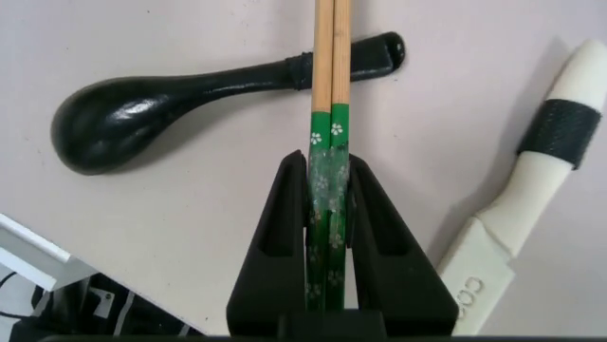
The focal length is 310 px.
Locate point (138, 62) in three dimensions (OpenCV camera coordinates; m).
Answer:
(-0.079, -0.054, 0.150)

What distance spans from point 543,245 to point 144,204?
7.34 inches

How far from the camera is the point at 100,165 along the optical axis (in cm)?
13.0

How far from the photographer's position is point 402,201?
0.144m

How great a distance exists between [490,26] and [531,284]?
0.406 ft

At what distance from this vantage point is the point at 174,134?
146 mm

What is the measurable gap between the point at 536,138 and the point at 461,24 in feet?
0.210

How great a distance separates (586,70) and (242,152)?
0.166m

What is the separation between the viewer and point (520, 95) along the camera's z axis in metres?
0.147

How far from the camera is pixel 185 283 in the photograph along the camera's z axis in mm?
143

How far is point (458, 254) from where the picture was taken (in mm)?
137

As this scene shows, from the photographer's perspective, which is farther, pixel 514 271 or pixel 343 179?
pixel 514 271

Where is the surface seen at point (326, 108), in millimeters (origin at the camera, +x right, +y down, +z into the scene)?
(9, -24, 116)

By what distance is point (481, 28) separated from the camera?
14.9 centimetres

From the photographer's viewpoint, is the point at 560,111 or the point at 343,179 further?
the point at 560,111

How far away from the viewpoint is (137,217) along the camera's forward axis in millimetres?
145
